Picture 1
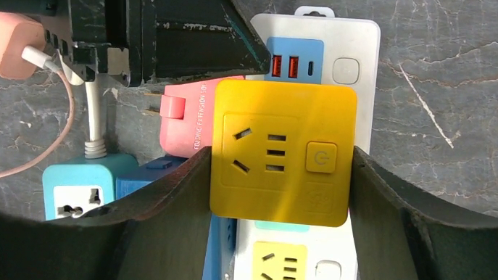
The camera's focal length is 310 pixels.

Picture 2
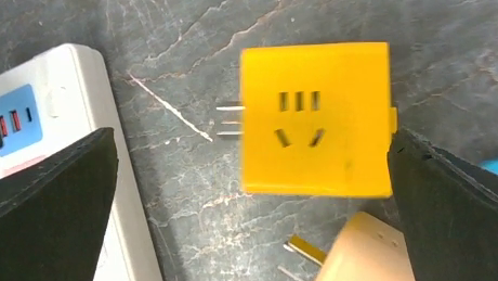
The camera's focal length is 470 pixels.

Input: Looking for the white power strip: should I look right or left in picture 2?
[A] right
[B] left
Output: [B] left
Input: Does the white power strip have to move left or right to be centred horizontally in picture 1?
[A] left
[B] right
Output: [A] left
